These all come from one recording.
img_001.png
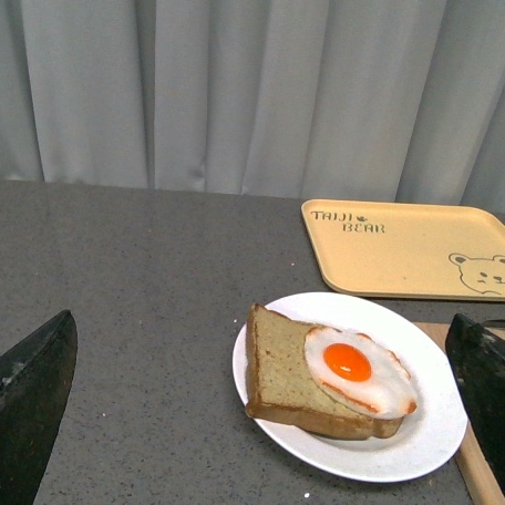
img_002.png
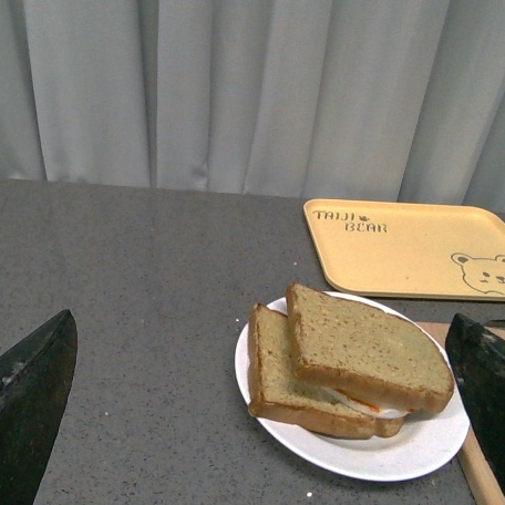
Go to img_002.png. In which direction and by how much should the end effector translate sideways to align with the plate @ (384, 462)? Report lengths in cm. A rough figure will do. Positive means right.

12

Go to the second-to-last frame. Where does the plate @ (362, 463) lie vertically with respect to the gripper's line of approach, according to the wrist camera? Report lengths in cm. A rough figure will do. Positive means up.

-24

